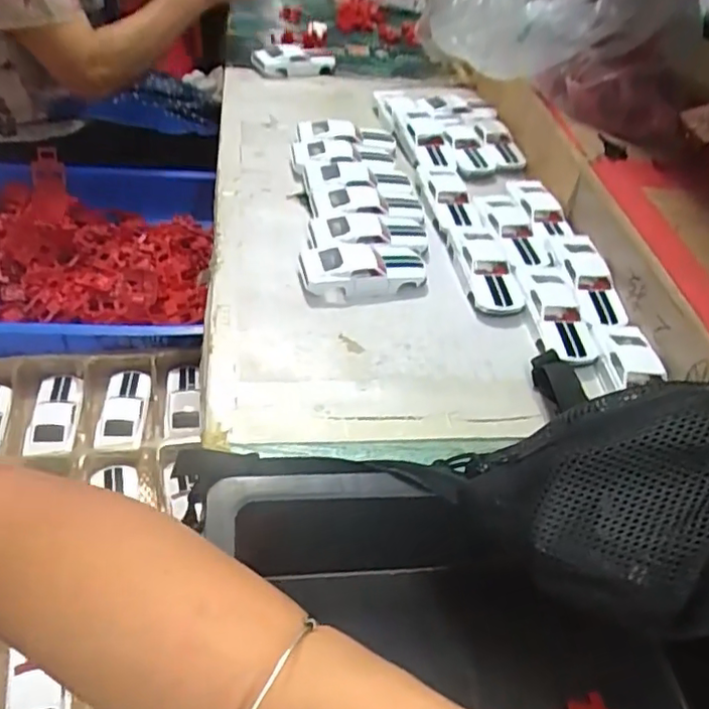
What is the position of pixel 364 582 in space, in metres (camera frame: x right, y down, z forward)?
(0.006, 0.154, 0.416)

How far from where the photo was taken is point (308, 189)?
0.706 metres

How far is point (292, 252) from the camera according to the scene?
628 millimetres

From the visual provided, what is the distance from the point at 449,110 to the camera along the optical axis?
0.846 metres

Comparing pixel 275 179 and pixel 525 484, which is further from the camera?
pixel 275 179

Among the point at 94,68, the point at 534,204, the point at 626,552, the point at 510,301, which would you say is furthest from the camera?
the point at 94,68

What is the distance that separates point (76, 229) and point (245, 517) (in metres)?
0.718

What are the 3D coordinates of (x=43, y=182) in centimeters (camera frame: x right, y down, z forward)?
(-49.9, -27.6, 98.8)

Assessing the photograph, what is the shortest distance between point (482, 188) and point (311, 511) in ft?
1.688

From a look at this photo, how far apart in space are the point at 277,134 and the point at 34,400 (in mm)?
457

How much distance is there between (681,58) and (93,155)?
3.001 feet

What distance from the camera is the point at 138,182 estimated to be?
1011 millimetres

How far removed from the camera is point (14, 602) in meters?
0.231

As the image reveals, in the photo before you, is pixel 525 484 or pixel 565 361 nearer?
pixel 525 484

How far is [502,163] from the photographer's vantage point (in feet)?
2.634

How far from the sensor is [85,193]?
103.6 cm

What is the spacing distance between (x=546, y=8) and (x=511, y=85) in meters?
0.110

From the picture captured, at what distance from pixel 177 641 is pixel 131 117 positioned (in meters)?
0.982

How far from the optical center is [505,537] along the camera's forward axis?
32.7cm

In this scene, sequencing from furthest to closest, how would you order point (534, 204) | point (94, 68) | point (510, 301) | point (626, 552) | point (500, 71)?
point (94, 68), point (500, 71), point (534, 204), point (510, 301), point (626, 552)

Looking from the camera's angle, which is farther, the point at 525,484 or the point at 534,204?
the point at 534,204

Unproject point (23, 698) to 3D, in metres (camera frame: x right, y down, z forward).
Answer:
(-0.292, 0.304, 0.543)

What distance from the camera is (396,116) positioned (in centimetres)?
80.1
